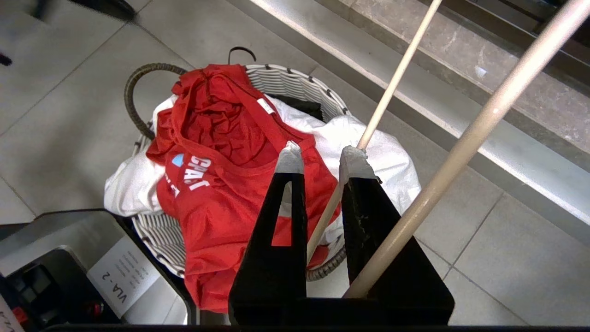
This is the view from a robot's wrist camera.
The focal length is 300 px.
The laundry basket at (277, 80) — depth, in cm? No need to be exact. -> approximately 51 cm
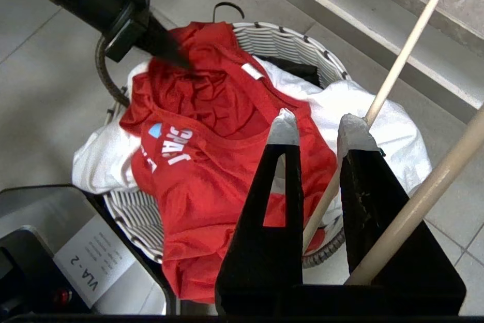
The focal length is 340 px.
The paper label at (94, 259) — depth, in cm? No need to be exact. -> approximately 51 cm
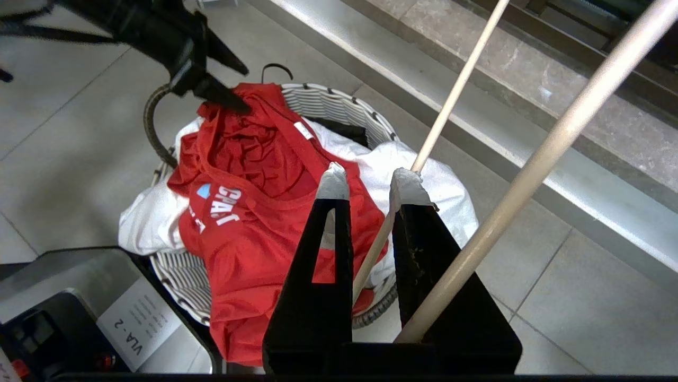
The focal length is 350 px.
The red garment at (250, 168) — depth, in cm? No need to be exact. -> approximately 44 cm
